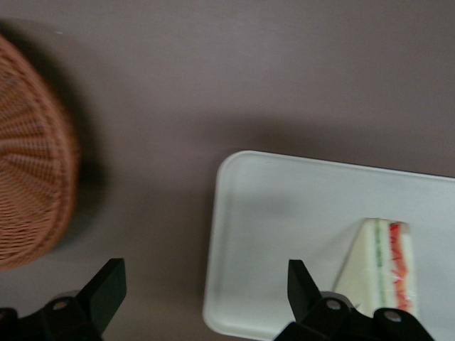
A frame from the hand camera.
Prompt: Under 0.19 metres from my fingertips to the basket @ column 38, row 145?
Response: No.

